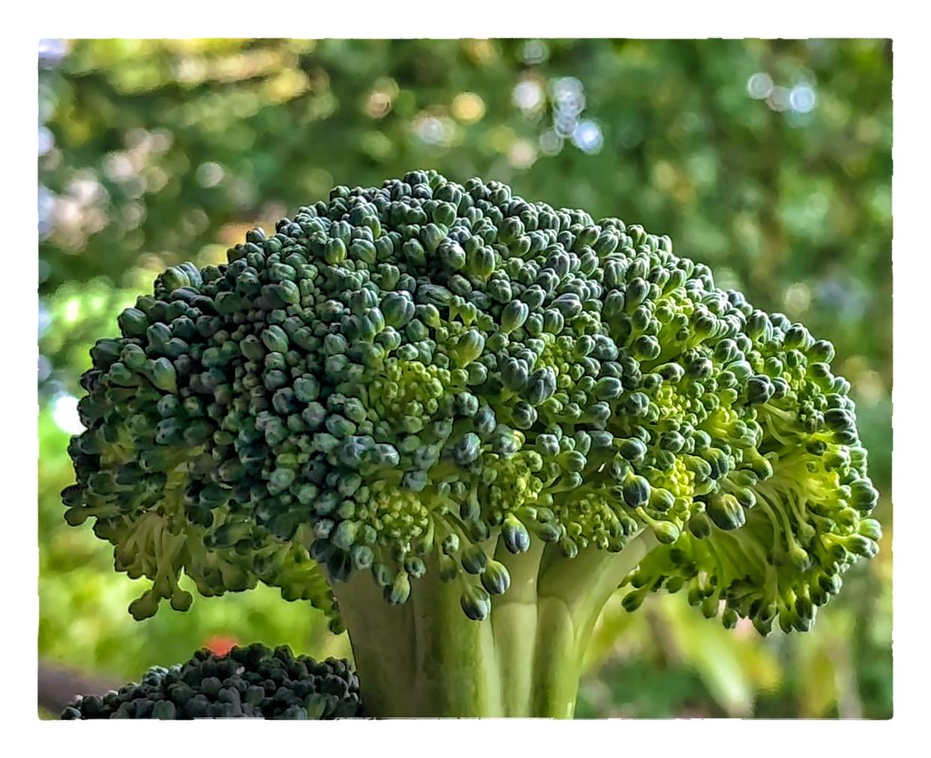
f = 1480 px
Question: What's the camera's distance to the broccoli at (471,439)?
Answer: 6.7 inches

